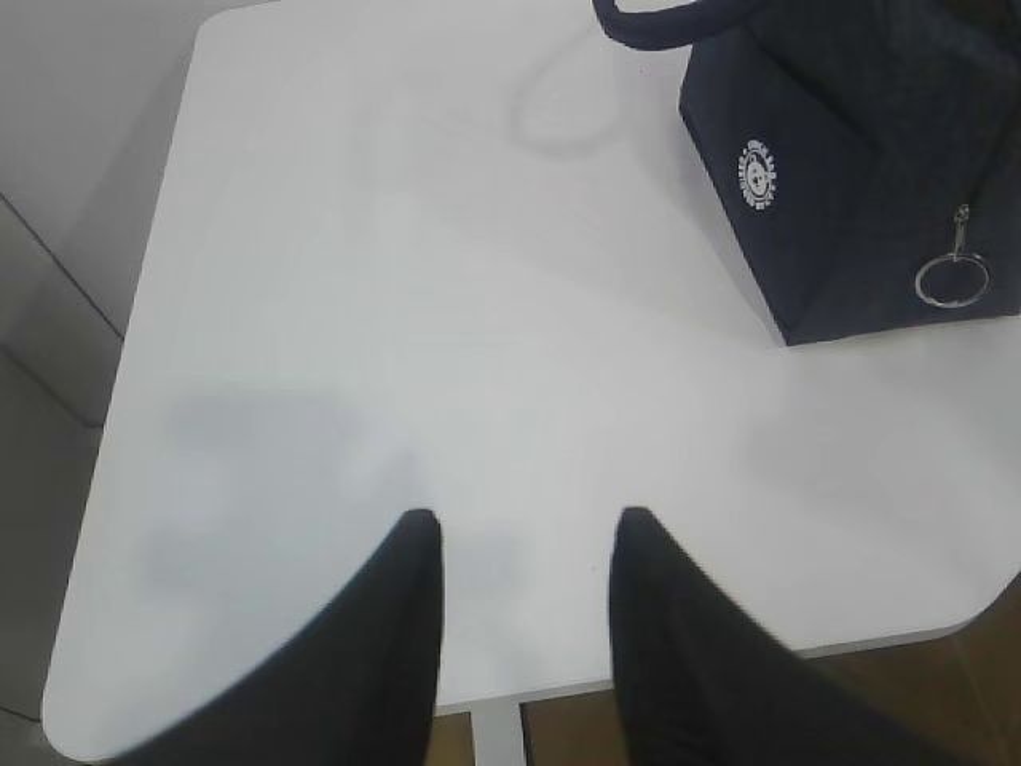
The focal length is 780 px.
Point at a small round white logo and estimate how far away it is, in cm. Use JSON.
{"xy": [764, 174], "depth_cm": 36.3}
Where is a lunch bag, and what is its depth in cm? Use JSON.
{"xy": [862, 158], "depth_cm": 30.1}
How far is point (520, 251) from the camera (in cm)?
44.8
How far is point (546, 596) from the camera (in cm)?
33.3
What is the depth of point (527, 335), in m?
0.413
